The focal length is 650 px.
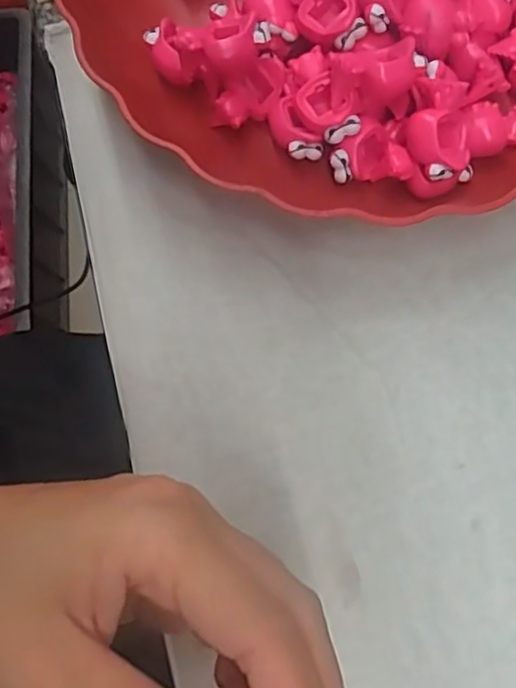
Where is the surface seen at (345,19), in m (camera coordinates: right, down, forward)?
(0.033, -0.125, 0.231)

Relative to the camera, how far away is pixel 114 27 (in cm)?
26.1

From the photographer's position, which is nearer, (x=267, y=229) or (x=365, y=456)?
(x=365, y=456)

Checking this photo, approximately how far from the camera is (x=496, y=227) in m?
0.258

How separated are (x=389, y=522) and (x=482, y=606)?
0.041m

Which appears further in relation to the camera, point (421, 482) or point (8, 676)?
point (421, 482)

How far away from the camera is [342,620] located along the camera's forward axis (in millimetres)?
234

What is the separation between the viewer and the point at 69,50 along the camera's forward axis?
11.07 inches

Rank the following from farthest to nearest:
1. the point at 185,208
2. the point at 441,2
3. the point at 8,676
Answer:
the point at 185,208, the point at 441,2, the point at 8,676

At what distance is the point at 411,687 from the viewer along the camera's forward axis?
232mm

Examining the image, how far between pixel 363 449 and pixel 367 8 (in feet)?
0.538

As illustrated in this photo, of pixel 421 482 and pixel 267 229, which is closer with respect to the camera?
pixel 421 482

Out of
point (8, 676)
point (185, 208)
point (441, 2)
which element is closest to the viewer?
point (8, 676)

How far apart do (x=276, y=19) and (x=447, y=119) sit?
81mm

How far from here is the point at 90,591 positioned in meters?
0.161

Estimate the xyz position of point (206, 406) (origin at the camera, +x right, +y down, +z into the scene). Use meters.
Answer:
(-0.018, 0.021, 0.243)

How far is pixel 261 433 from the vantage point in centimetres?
24.0

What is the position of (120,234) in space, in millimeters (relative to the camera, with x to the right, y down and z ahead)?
(-56, -46, 265)

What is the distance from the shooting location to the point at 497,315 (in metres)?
0.247

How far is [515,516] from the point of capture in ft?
0.779

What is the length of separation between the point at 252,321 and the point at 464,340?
0.082 meters

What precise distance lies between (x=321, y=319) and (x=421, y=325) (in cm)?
3.9

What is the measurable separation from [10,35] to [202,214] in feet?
2.913
